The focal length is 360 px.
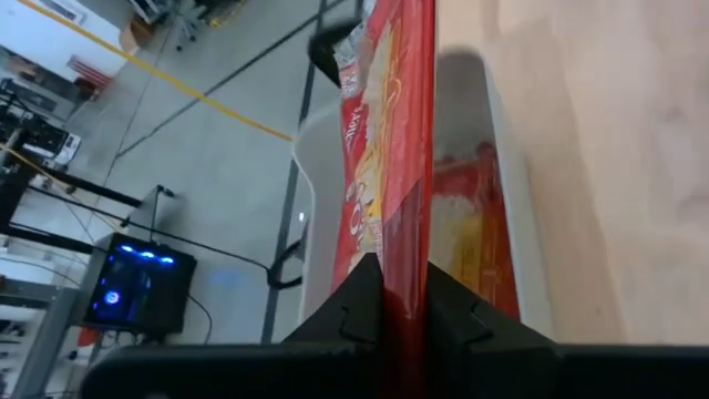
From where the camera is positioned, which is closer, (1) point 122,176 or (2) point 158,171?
(2) point 158,171

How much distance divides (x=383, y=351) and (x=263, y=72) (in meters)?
2.76

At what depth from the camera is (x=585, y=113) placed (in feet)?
0.70

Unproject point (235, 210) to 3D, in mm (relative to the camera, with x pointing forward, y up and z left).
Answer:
(2091, -41, 711)

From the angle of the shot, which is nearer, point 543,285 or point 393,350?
point 393,350

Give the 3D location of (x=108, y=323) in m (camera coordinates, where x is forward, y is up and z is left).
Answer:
(1.732, -0.585, 1.216)

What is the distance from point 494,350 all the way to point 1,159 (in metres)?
2.82

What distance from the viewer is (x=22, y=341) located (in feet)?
6.27

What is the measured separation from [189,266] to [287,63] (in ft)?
4.70

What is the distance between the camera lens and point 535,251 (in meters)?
0.19

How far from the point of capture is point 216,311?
6.003 feet

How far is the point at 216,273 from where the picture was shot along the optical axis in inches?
77.41

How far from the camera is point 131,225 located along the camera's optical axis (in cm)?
268.0

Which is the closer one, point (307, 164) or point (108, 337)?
point (307, 164)

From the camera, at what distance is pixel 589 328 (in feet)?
0.57

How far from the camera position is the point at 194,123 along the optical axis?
3.06 metres

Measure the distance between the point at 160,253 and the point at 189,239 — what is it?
27.0 centimetres

